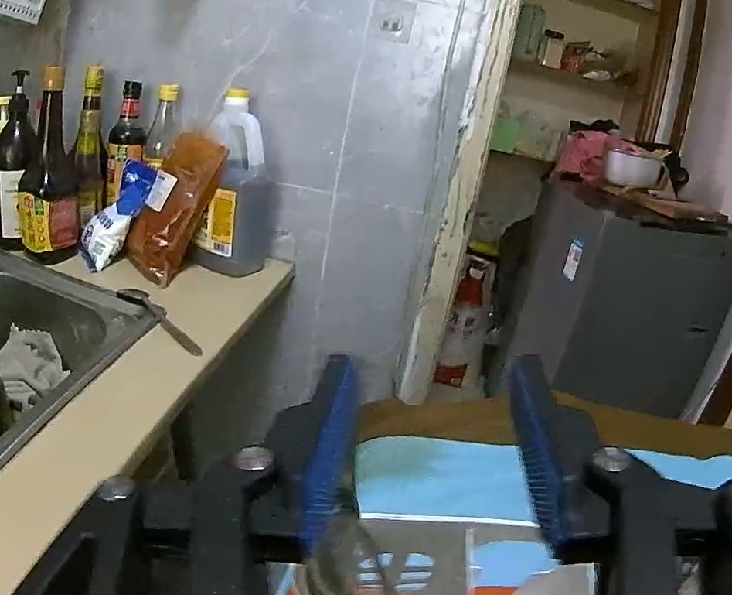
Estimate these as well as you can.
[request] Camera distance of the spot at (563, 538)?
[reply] Roughly 65 mm from the viewpoint.
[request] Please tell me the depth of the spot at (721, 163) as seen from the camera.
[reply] 1178 mm from the camera.
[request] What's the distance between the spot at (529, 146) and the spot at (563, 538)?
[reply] That's roughly 1938 mm.
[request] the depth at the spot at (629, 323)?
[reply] 1069 mm.
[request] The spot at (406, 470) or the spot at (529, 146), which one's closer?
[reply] The spot at (406, 470) is in front.
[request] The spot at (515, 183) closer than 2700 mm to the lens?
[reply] Yes.
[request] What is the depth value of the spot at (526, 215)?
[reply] Its depth is about 1883 mm.
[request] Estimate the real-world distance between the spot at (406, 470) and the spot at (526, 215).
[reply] About 1720 mm.
